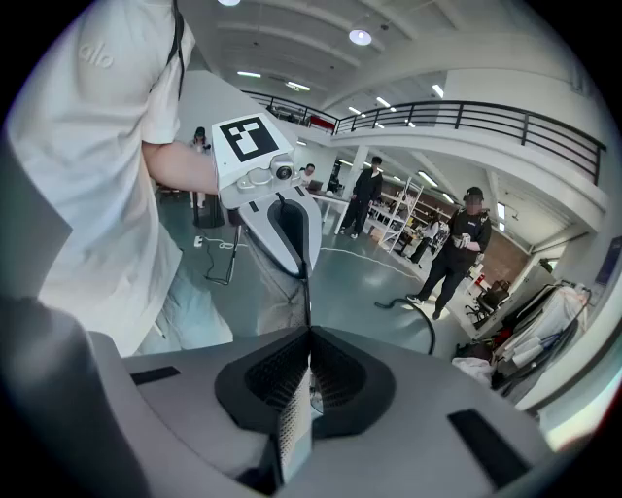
Q1. If you measured from the camera, would the spot at 279,267 or the spot at 378,296 be closer?
A1. The spot at 279,267

Q2. What's the straight distance from the spot at 262,230 over to the spot at 389,324? (in m)
A2. ~1.826 m

Q3. Of the spot at 436,318 and the spot at 271,255, which one is farther from the camera?
A3. The spot at 436,318

Q4. Compute the depth of the spot at 262,230 in camera coordinates. (in m)
A4. ~0.153 m

Q5. Let me know the depth of the spot at 389,324. (in m)
A5. ~1.464 m

Q6. Kindly provide the distance between the spot at 271,255 and the spot at 279,267. (in m)
A6. ~0.016 m

Q7. depth of the spot at 289,231
(in m)
A7. ~0.196 m

Q8. dist the spot at 289,231 to the spot at 436,318? (in m)
A8. ~2.637 m

